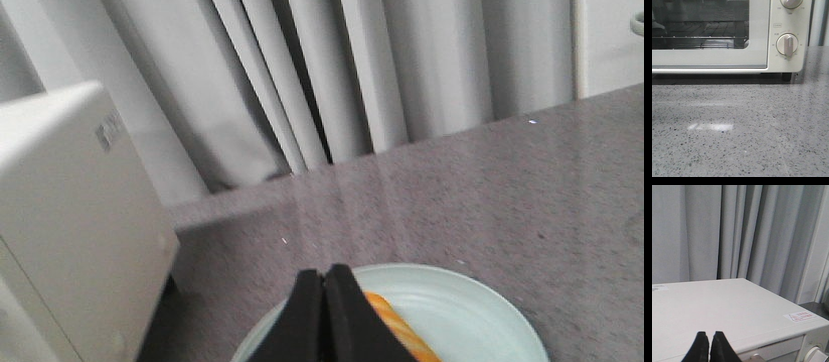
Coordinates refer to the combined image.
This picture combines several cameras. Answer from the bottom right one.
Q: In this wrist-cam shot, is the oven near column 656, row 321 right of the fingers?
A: Nope
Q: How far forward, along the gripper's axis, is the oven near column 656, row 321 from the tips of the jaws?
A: That'd be 14.2 centimetres.
